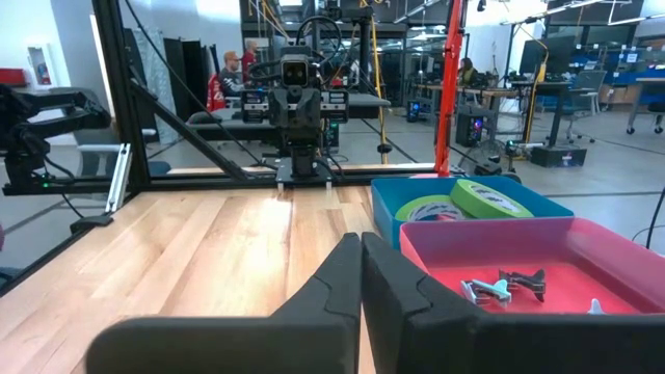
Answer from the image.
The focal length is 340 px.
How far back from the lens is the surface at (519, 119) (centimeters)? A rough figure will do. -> 529 cm.
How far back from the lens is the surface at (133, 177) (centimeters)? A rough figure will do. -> 72 cm.
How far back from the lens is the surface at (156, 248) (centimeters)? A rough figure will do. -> 50 cm.
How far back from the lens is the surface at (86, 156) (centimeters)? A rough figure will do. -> 202 cm.
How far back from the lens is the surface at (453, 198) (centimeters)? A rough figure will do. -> 52 cm.
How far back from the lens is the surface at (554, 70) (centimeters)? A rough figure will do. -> 436 cm.
